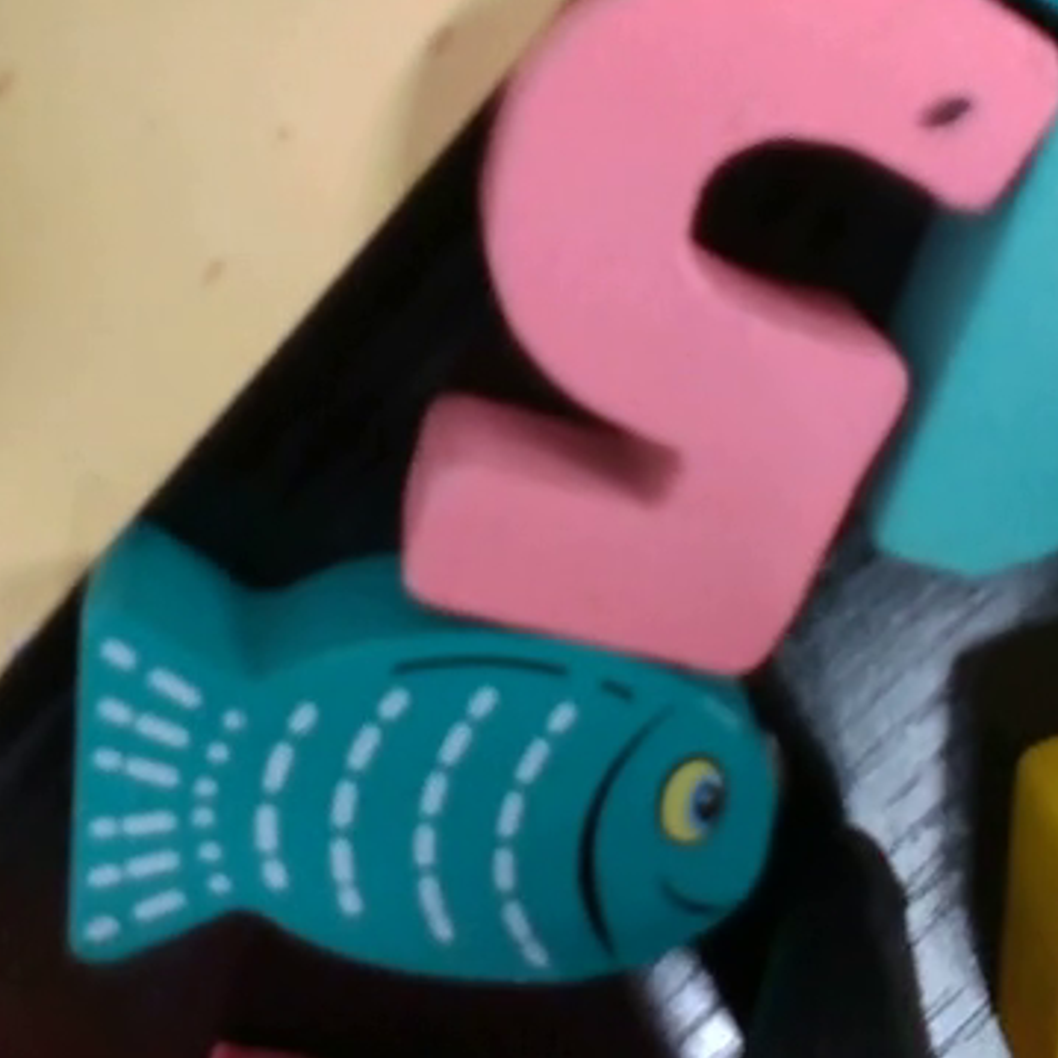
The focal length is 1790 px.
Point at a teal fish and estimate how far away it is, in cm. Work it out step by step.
Pixel: (399, 800)
Edge pixels: (76, 741), (777, 776)
Size in the image = sqrt((777 - 76)^2 + (776 - 741)^2) = 702 px
Physical size: about 3.7 cm
Depth = focal length * physical size / size in the image = 1790 * 3.7 / 702 = 9.4 cm
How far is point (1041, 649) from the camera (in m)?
0.107
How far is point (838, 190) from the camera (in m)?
0.093
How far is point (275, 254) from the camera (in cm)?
8.9
